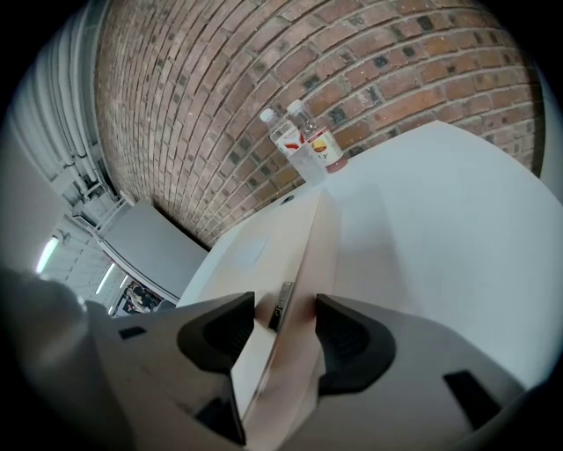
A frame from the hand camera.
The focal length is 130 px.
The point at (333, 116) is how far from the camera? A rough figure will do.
27 centimetres.

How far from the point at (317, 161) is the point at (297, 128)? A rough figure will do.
Around 10 centimetres.

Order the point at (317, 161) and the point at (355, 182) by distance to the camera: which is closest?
Looks like the point at (355, 182).

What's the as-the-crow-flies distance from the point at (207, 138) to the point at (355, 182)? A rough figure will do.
Best guess: 54 centimetres.

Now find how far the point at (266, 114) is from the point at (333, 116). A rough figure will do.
I get 17 centimetres.

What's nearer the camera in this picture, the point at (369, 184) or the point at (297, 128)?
Looks like the point at (369, 184).

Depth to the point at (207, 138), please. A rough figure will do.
That's 42 centimetres.

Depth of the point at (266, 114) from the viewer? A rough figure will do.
26 centimetres from the camera.

